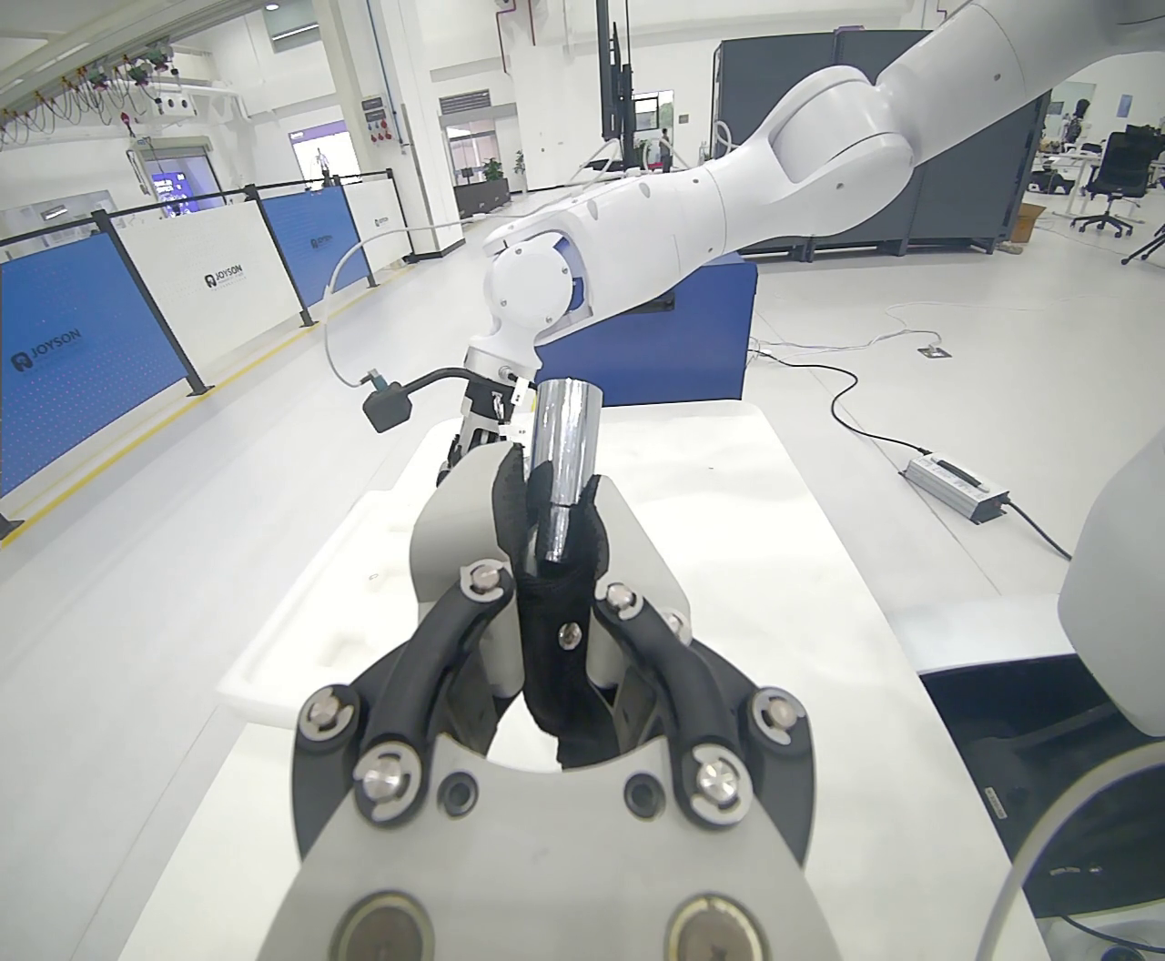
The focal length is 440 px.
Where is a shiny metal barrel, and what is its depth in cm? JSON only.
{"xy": [565, 440], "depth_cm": 12.9}
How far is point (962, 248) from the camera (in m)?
3.77
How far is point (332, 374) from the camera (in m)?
2.99
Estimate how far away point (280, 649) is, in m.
0.41
